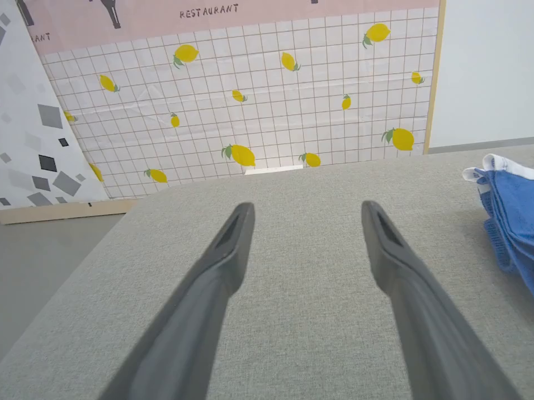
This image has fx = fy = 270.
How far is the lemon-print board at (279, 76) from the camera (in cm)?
90.6
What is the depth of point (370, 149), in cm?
101.4
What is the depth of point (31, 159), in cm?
101.7
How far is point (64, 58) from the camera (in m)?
0.838
